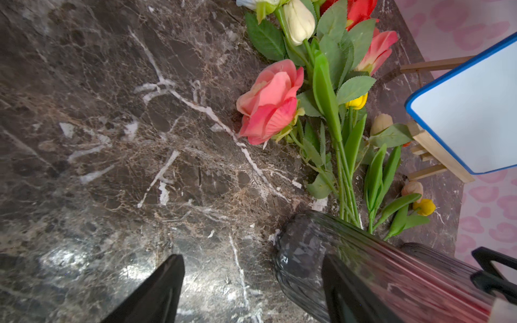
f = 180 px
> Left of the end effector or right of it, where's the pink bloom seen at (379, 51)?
Right.
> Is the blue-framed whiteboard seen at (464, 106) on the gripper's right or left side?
Right.
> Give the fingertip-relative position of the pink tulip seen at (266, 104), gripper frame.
1.3 centimeters right, 5.6 centimeters up, 10.8 centimeters forward.
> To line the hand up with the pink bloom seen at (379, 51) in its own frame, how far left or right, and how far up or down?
17.8 centimeters right, 10.3 centimeters up.
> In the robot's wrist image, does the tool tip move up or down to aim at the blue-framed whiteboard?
Up.
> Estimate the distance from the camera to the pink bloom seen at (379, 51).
25.3 centimeters.
